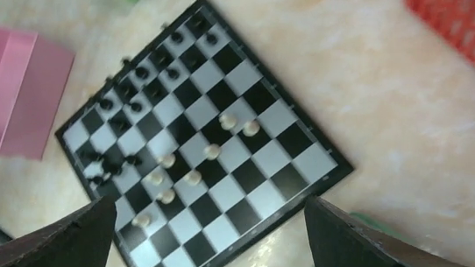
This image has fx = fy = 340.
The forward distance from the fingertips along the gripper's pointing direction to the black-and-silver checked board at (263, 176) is 5.7 in.
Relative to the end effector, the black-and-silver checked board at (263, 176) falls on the right.
